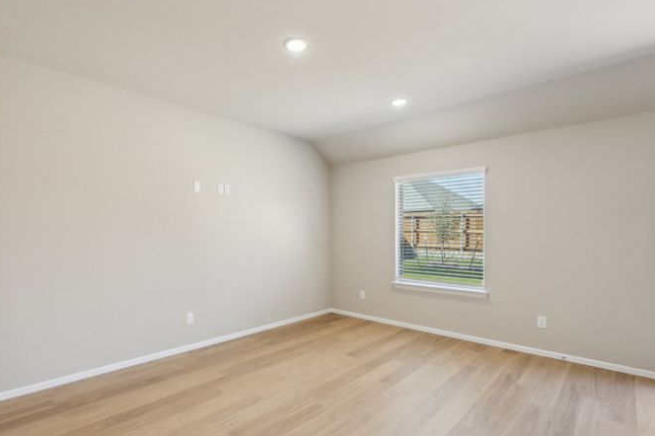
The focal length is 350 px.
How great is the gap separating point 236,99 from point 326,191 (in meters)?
2.43

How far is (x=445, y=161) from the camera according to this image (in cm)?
463

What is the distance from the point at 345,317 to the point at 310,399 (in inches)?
109

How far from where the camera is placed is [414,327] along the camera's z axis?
4.79 m

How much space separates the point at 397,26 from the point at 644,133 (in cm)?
267

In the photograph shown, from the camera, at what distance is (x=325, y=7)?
2247mm

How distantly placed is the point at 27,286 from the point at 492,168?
192 inches

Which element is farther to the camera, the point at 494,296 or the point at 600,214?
the point at 494,296

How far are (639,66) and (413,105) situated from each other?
1888 mm

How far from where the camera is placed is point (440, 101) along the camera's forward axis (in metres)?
3.84

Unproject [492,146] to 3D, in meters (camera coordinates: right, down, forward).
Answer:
(1.97, -0.85, 4.23)

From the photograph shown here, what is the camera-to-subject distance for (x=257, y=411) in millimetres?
2580

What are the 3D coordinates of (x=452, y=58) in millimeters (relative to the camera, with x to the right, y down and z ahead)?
(1016, -1303, 2914)

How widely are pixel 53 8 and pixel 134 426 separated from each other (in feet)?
9.34

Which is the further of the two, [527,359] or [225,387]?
[527,359]

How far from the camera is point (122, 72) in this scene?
310 cm

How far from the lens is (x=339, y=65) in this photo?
3023 millimetres

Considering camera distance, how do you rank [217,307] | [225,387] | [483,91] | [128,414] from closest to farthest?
[128,414] < [225,387] < [483,91] < [217,307]

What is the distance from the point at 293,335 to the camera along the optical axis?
4.48m

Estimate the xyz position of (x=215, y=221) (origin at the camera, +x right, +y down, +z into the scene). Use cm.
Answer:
(-138, 5, 421)

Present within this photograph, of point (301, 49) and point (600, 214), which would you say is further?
point (600, 214)

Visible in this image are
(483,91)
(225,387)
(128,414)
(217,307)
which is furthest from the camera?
(217,307)

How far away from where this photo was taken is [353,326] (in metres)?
4.97
